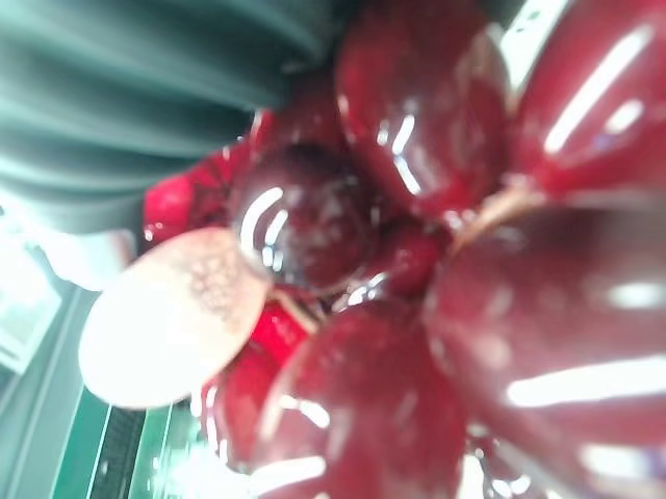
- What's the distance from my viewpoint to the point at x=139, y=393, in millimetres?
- ~79 mm
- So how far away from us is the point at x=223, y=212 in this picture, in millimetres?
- ~99 mm
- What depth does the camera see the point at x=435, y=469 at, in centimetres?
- ~5.2 cm
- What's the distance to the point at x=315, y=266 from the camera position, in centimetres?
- ~6.2 cm
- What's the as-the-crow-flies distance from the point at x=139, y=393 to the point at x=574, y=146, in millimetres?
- ~96 mm
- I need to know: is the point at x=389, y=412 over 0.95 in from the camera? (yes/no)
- yes
